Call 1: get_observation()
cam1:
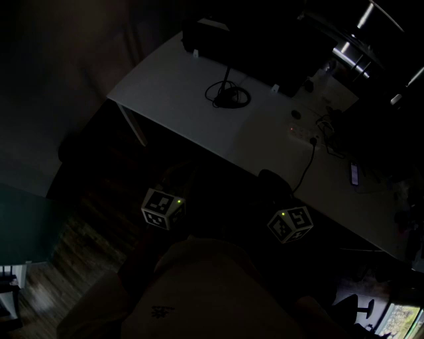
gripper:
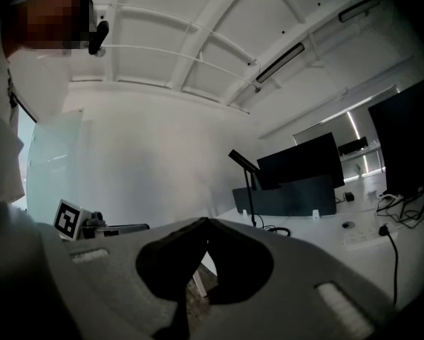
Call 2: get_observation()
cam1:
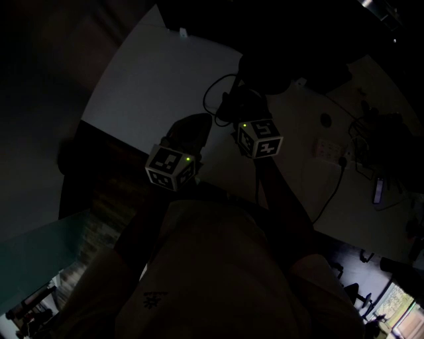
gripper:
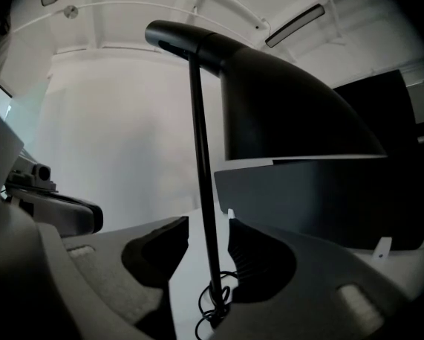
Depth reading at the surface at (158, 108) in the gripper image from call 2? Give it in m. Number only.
1.39
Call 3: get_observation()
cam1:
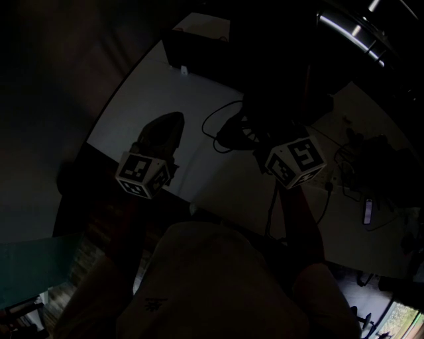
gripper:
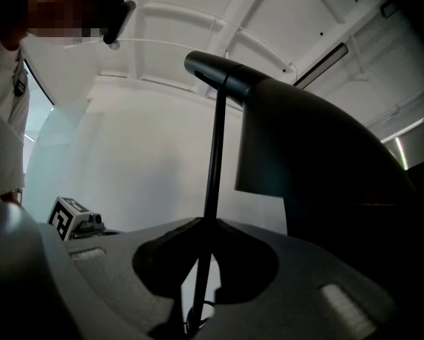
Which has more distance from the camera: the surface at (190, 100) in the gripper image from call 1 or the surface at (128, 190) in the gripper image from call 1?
surface at (190, 100) in the gripper image from call 1
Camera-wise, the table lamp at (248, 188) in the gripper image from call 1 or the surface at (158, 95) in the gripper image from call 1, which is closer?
table lamp at (248, 188) in the gripper image from call 1
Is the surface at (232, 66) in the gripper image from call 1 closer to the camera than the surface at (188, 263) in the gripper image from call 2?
no
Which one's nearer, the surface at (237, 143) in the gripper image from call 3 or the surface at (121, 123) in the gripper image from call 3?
surface at (121, 123) in the gripper image from call 3
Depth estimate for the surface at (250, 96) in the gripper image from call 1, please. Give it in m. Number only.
3.12
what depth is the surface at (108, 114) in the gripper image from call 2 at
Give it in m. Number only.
1.03
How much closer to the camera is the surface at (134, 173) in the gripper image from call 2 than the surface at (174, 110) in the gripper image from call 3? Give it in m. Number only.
0.69
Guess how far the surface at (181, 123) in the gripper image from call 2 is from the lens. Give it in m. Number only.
1.55
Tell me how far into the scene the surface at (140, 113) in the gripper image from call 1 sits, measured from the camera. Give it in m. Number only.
1.72
